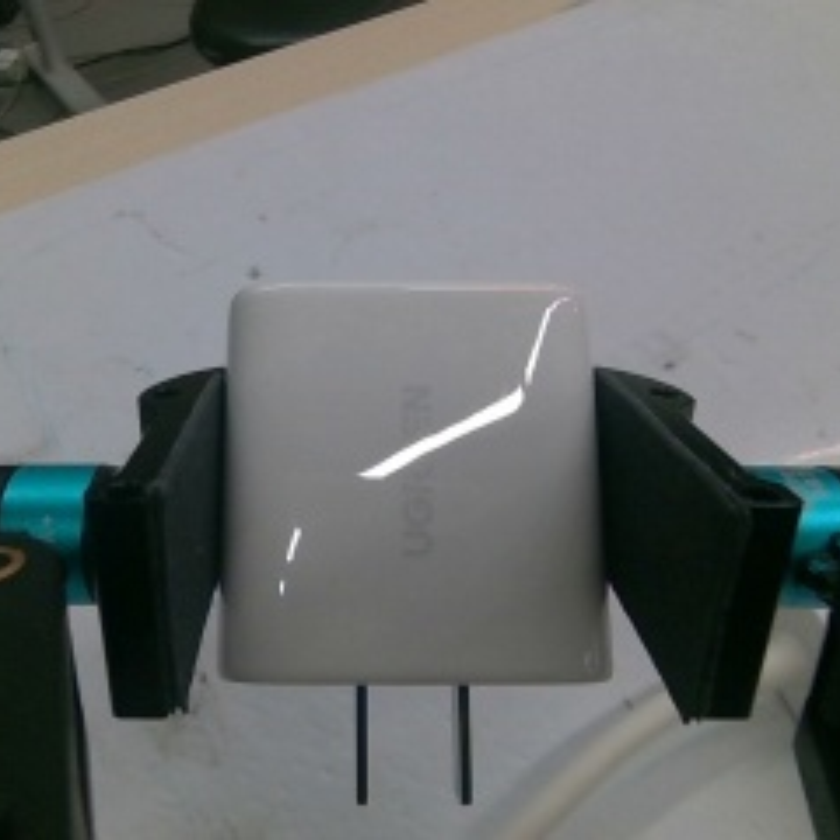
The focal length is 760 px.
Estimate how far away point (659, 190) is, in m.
0.310
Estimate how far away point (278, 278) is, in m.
0.286
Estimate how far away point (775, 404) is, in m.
0.241
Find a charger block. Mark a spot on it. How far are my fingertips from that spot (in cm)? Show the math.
Where the fingertips would meet: at (404, 470), depth ≈ 11.4 cm
Charger block: at (414, 568), depth ≈ 8.0 cm
Ahead = object depth − fingertip depth = 8.0 − 11.4 = -3.4 cm
Right of the fingertips ≈ -0.2 cm
Down from the fingertips ≈ 0.8 cm
Total distance = √(ahead² + right² + down²) = √((-3.4)² + (-0.2)² + 0.8²) = 3.5 cm
